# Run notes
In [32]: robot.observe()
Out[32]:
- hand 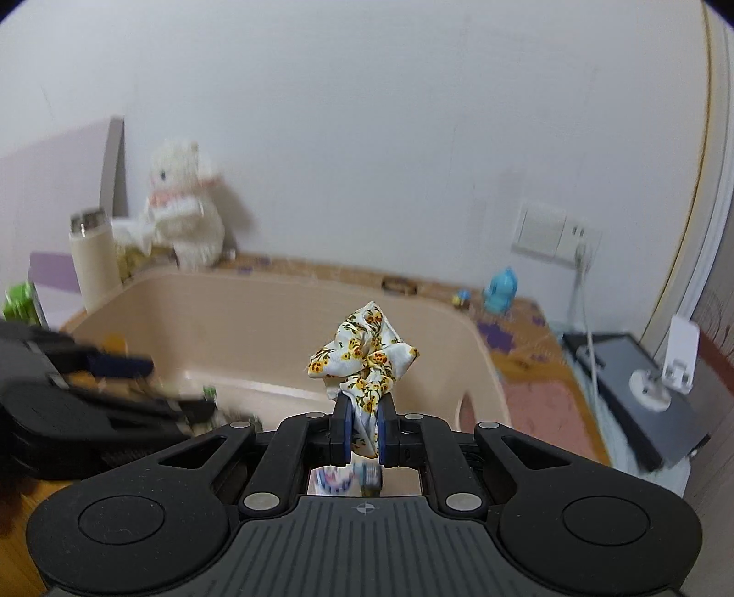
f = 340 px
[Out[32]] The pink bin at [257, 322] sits 29.6 cm from the camera.
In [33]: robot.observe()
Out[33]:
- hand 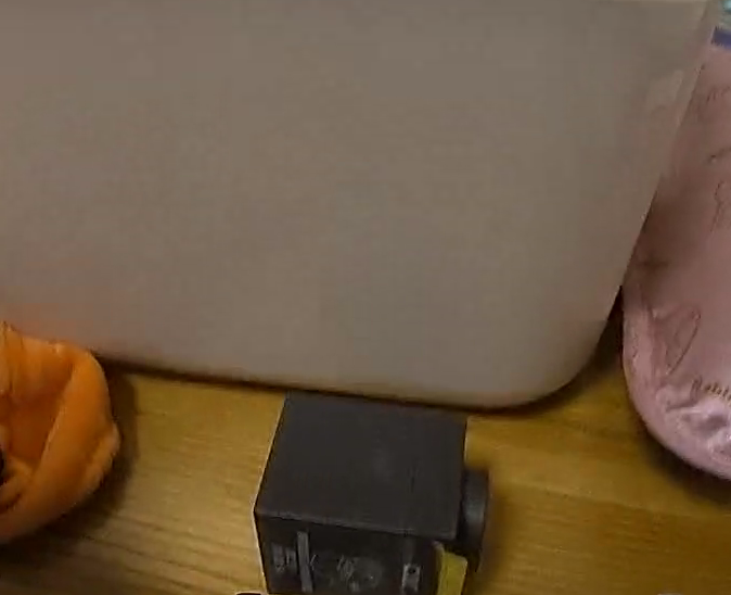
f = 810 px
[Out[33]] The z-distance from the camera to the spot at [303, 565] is 16.0 cm.
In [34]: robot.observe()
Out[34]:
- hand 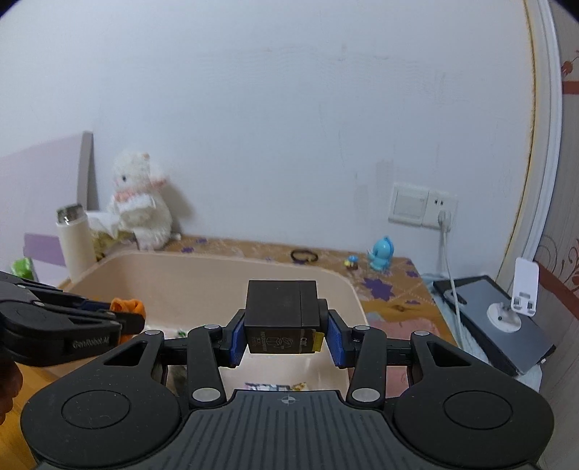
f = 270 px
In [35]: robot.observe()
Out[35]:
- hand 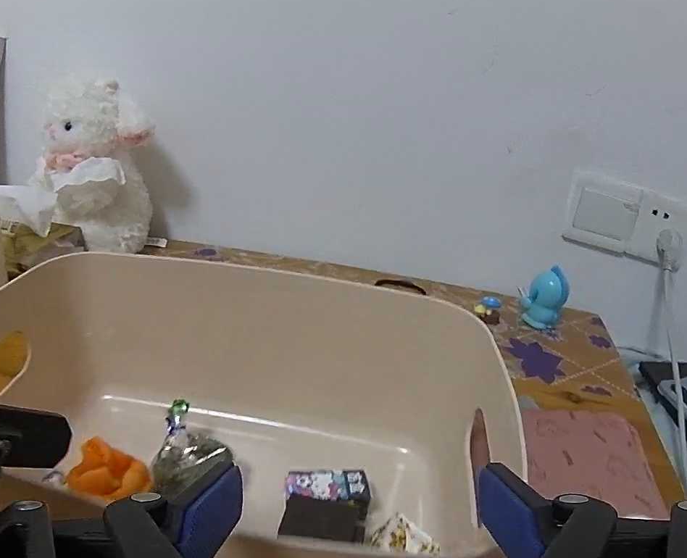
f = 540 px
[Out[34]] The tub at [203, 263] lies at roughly 30.8 cm from the camera.
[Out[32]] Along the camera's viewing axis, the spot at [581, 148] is 44.2 cm out.
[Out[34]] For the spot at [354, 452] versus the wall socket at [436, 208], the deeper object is the wall socket at [436, 208].
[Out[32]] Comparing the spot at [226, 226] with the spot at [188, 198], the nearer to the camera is the spot at [188, 198].
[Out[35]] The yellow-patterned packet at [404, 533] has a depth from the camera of 29.2 cm.
